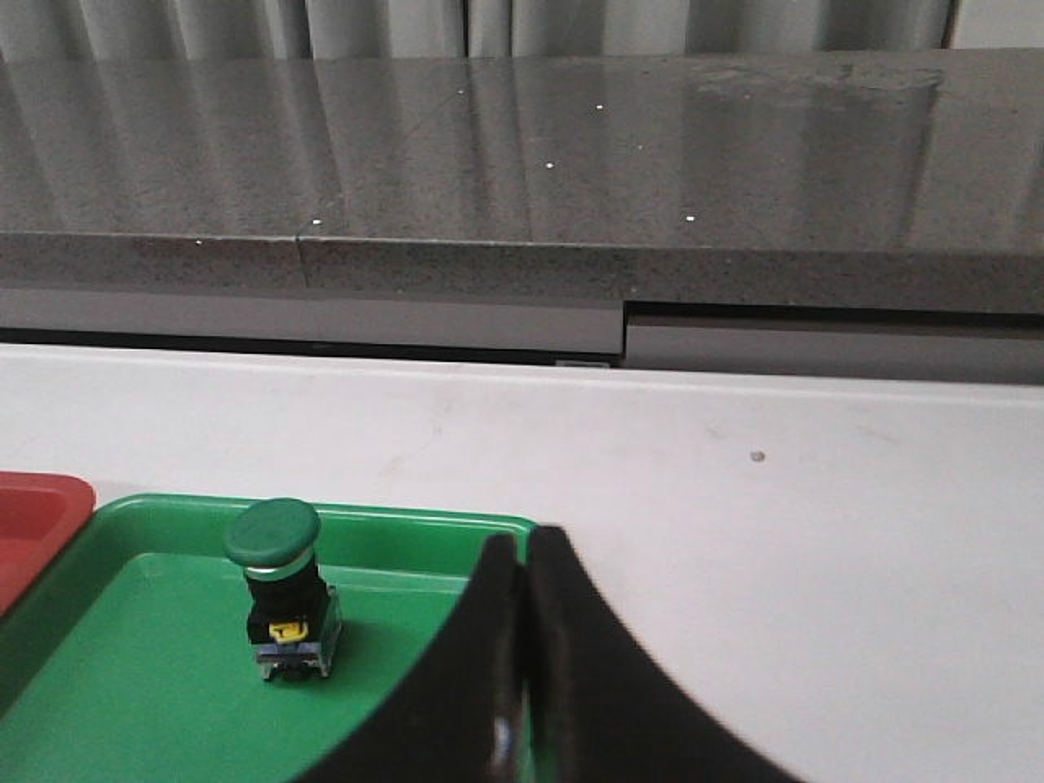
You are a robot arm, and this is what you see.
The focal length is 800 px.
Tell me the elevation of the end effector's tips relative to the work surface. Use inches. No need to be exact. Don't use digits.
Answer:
nine inches
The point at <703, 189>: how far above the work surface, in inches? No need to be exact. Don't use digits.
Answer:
four inches
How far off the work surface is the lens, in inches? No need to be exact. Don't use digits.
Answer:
twelve inches
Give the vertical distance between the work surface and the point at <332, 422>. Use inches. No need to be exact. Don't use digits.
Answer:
zero inches
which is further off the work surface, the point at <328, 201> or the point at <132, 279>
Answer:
the point at <328, 201>
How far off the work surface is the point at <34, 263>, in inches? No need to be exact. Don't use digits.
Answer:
three inches
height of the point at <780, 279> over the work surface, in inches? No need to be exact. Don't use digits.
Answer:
three inches
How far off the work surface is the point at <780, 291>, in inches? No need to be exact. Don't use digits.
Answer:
three inches
